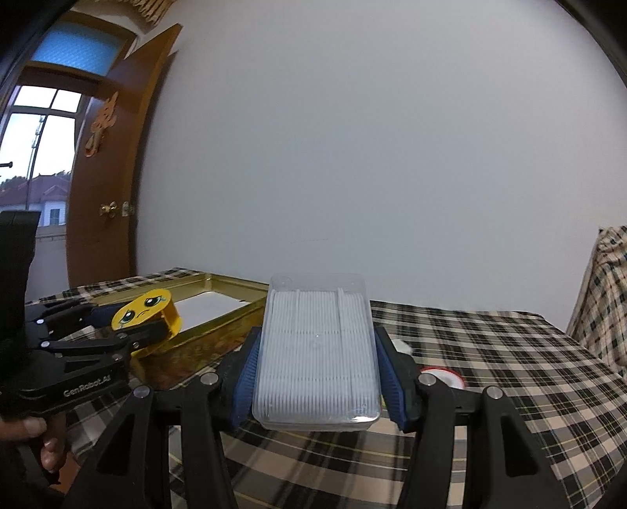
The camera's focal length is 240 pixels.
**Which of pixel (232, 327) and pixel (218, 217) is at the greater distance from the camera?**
pixel (218, 217)

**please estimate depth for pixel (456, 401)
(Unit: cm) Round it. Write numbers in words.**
six centimetres

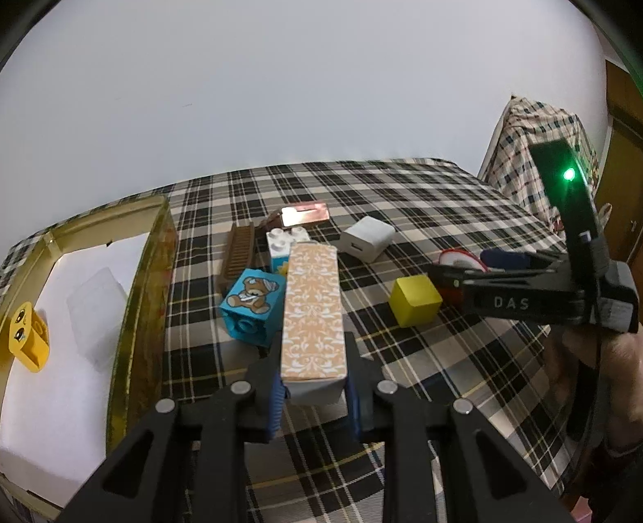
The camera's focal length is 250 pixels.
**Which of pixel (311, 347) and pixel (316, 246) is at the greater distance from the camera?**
pixel (316, 246)

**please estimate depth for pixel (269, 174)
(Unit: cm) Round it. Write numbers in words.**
thirty-nine centimetres

